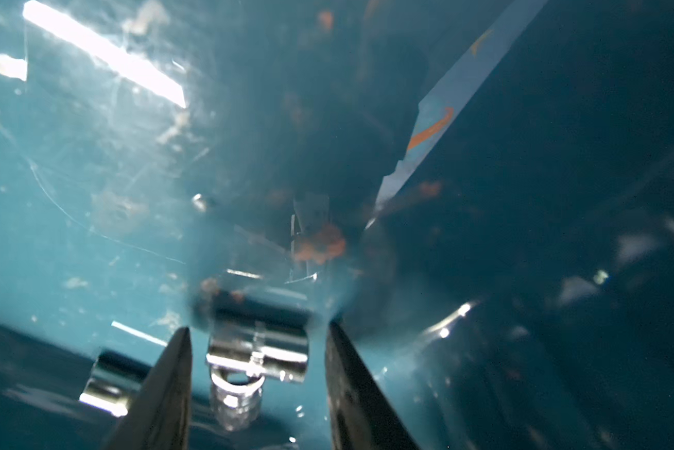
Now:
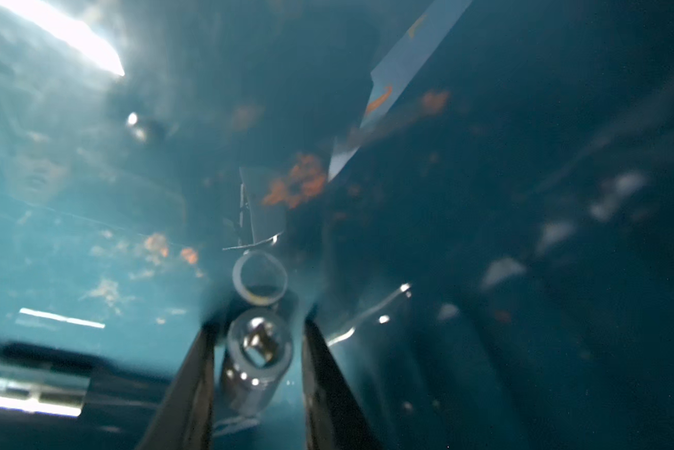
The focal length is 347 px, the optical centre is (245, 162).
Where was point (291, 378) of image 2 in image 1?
hidden
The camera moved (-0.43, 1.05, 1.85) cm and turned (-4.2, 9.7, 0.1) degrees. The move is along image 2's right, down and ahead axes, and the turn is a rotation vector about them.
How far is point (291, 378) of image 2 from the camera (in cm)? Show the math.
Same point in image 1: hidden, so can't triangulate
Depth by eye: about 10.8 cm
